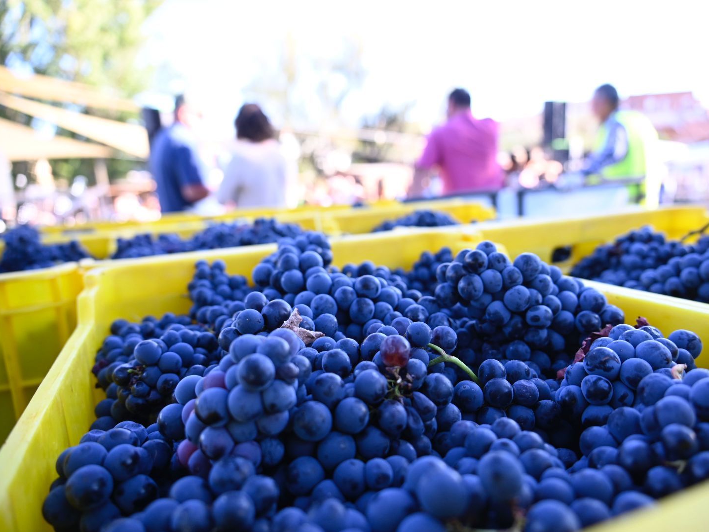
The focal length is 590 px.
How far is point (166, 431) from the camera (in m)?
1.434
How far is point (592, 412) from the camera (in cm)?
147.4
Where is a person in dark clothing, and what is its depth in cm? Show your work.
Pixel: (177, 163)
Edges: (177, 211), (178, 96)
Size in the image = √((178 − 177)² + (211 − 96)²) = 115 px
Real size ≈ 79.4 cm
Distance from the camera = focal length × real size ÷ size in the image = 590 × 79.4 ÷ 115 = 407.4 cm
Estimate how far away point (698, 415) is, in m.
1.323
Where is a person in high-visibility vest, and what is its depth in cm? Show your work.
Pixel: (623, 148)
Edges: (601, 86), (648, 205)
Size in the image = √((648 − 601)² + (205 − 86)²) = 128 px
Real size ≈ 96.6 cm
Distance from the camera = focal length × real size ÷ size in the image = 590 × 96.6 ÷ 128 = 445.3 cm
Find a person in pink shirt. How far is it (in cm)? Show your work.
Pixel: (461, 152)
Edges: (448, 193), (468, 94)
Size in the image = √((468 − 448)² + (193 − 94)²) = 101 px
Real size ≈ 77.2 cm
Distance from the camera = focal length × real size ÷ size in the image = 590 × 77.2 ÷ 101 = 451.0 cm
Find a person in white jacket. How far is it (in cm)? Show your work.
Pixel: (255, 165)
Edges: (255, 104), (255, 207)
Size in the image = 207 − 104 = 103 px
Real size ≈ 68.6 cm
Distance from the camera = focal length × real size ÷ size in the image = 590 × 68.6 ÷ 103 = 393.0 cm
